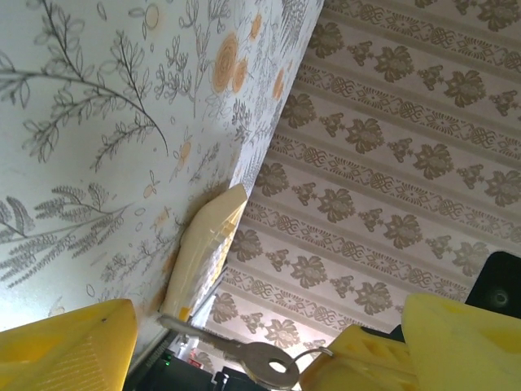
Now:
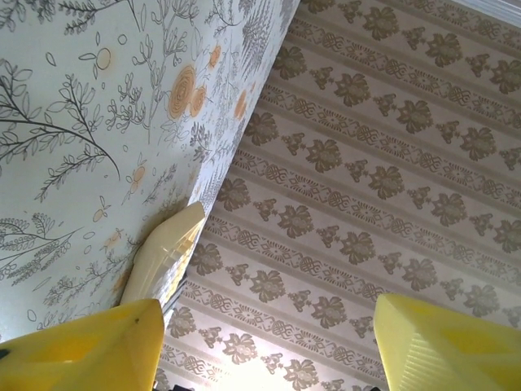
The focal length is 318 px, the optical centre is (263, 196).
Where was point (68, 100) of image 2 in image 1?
[119, 61]
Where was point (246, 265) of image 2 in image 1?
[286, 250]
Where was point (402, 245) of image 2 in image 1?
[452, 228]
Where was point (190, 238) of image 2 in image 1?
[233, 221]
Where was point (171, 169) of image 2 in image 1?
[214, 148]
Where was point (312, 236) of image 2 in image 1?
[353, 220]
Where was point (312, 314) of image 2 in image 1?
[355, 300]
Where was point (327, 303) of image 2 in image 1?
[371, 289]
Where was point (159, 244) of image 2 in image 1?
[204, 225]
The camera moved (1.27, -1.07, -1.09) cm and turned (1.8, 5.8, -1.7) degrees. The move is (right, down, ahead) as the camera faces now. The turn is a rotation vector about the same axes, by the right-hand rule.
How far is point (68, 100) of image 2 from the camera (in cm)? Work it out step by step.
In image 1: (119, 61)
Lens distortion: small
With the camera's turn undone = (119, 61) rotated by (-1.8, -5.8, 1.7) degrees = (85, 61)
Parallax in y = 61 - 100 = -39 px
Pixels from centre = 61 - 196 = -135 px
Depth = (focal length · move down - pixels from centre · move ahead) / parallax = (318 · (-1.07) - (-135) · (-1.09)) / (-39) = (-340.26 - 147.15) / (-39) = -487.41 / (-39) = 12.5 cm
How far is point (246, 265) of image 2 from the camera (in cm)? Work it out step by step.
In image 1: (286, 250)
Lens distortion: small
With the camera's turn undone = (286, 250) rotated by (-1.8, -5.8, 1.7) degrees = (252, 260)
Parallax in x = 252 - 246 = 6 px, too small to triangulate
Depth by eye ≈ 63.4 cm
